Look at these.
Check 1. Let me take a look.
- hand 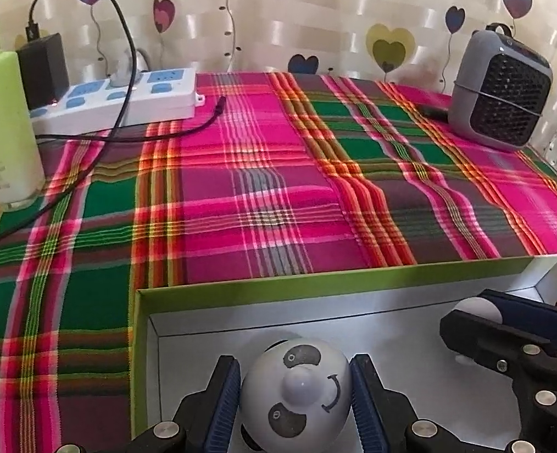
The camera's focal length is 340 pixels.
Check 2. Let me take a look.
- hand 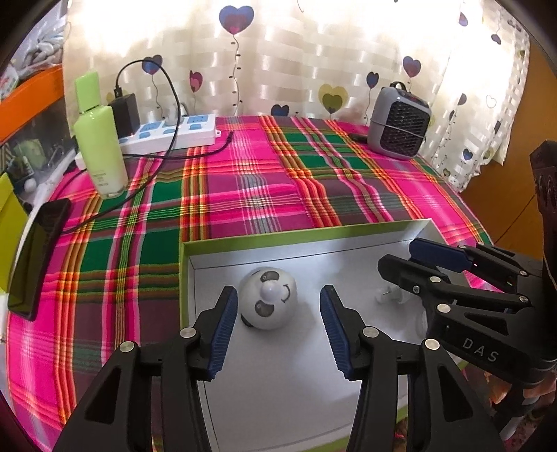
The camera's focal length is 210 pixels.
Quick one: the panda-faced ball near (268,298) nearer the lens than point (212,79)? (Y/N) Y
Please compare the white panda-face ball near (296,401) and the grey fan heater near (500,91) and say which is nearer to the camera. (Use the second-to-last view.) the white panda-face ball
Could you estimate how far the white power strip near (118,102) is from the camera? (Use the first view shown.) 25 centimetres
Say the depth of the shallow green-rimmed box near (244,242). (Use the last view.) 15 centimetres
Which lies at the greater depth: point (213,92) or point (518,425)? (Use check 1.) point (213,92)
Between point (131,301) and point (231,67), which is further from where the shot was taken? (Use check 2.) point (231,67)
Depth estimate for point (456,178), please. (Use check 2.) 64 centimetres
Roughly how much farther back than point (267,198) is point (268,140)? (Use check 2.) 9 centimetres
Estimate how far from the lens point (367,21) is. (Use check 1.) 40 centimetres
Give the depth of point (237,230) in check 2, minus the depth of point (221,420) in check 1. 11 centimetres
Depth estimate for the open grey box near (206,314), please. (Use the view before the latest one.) 13 centimetres
